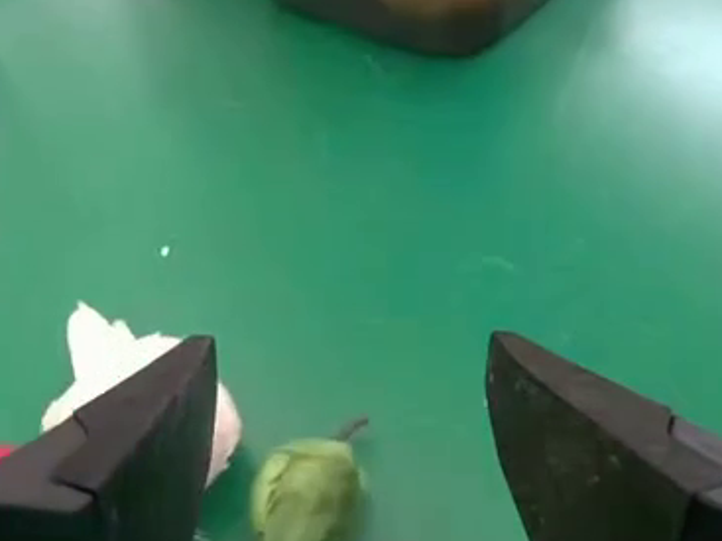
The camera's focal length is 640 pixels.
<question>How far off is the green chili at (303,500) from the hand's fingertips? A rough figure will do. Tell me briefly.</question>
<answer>The distance from the fingertips to the green chili at (303,500) is 5 cm.</answer>
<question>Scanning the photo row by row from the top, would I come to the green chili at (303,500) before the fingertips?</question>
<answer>No.</answer>
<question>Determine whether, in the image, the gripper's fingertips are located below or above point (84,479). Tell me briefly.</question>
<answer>The gripper's fingertips appear above point (84,479) in the image.</answer>
